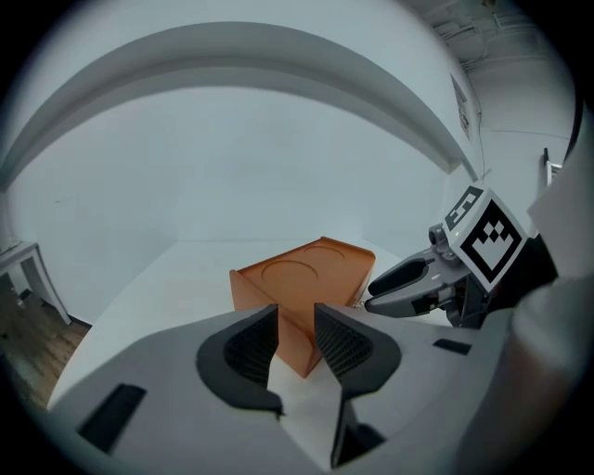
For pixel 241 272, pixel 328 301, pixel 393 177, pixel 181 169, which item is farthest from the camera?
pixel 393 177

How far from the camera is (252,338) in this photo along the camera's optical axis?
0.254 ft

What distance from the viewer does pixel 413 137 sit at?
0.604 meters

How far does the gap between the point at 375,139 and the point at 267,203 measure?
1.943 ft

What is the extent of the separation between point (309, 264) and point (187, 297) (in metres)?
0.240

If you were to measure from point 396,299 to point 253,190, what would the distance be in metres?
0.483

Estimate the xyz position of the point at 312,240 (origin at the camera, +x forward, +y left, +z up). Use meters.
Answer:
(0.585, -0.061, -0.017)

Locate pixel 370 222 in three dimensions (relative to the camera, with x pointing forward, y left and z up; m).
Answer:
(0.658, -0.368, 0.074)

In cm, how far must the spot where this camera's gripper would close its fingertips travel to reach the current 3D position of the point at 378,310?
10.3

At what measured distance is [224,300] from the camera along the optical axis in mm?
235

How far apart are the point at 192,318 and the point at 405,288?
0.991ft

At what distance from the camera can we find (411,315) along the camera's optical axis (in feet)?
0.382

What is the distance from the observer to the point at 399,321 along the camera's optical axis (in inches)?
2.50

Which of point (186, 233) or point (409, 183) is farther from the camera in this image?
point (409, 183)

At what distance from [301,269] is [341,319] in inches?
5.68

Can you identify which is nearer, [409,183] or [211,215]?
[211,215]

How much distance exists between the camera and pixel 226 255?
0.391 meters

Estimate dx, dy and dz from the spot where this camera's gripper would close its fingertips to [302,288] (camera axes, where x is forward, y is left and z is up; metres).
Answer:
(0.067, 0.002, -0.015)

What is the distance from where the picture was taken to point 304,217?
0.547 metres

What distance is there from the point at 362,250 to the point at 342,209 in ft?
1.133

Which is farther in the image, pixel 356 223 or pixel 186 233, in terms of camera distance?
pixel 356 223

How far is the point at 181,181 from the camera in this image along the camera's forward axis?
0.375 m

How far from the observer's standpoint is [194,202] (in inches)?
16.13

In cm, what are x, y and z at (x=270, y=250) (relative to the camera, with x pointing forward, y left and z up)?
(46.1, 9.1, -4.4)

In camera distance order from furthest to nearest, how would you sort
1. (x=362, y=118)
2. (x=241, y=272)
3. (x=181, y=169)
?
1. (x=362, y=118)
2. (x=181, y=169)
3. (x=241, y=272)

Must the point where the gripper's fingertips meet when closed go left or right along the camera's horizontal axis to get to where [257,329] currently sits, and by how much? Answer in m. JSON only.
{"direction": "left", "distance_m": 0.035}

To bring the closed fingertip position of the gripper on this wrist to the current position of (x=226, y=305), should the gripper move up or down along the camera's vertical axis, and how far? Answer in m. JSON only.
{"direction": "down", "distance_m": 0.072}
